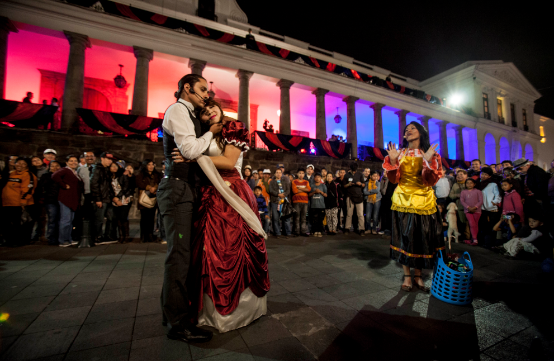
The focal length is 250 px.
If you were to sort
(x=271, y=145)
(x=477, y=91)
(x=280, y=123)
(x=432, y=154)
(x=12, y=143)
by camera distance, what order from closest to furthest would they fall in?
(x=432, y=154), (x=12, y=143), (x=271, y=145), (x=280, y=123), (x=477, y=91)

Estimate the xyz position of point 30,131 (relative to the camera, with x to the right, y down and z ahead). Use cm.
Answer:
(-899, -180, 896)

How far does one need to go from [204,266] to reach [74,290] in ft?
6.76

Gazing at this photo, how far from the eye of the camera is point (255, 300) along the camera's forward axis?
215cm

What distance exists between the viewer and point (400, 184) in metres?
3.33

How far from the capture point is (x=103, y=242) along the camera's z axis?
18.1ft

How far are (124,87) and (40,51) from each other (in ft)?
13.2

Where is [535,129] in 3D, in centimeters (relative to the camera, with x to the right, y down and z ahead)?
(3533, -692, 3362)

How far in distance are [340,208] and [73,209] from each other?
685 centimetres

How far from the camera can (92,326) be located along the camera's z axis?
207 cm

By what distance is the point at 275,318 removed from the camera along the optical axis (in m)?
2.23

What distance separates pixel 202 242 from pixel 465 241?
695 centimetres

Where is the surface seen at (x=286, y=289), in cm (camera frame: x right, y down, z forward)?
(11, 130, 295)

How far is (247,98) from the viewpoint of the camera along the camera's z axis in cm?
1469

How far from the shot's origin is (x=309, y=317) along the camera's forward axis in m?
2.28

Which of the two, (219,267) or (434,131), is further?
(434,131)

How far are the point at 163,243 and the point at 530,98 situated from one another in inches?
1910

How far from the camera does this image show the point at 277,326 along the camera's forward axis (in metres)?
2.11

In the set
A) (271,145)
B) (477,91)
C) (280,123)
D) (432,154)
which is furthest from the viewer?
(477,91)

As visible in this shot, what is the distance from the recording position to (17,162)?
5340 mm

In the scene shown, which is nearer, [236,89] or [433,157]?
[433,157]

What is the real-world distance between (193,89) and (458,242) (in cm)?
738

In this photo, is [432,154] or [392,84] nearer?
[432,154]
